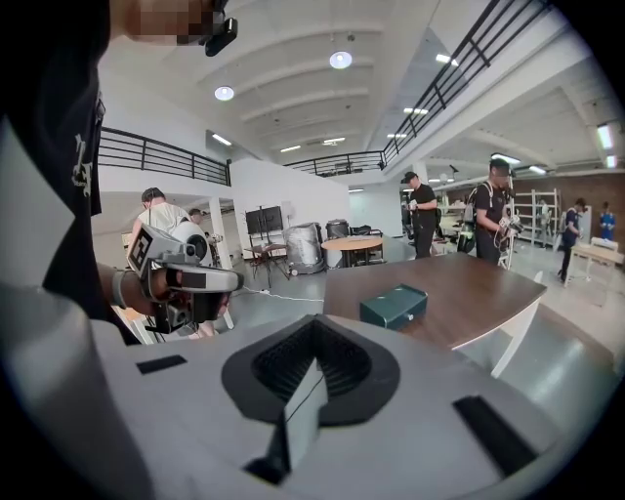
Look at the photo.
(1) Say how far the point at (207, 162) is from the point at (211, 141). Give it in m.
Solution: ~1.976 m
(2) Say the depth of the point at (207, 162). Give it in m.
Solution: ~3.902 m
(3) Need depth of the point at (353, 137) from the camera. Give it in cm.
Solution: ~654.9 cm
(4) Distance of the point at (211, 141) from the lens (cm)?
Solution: ~469.5 cm
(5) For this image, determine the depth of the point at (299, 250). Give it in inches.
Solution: ~123.7 in
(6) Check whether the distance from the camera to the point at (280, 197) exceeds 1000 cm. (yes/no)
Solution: No
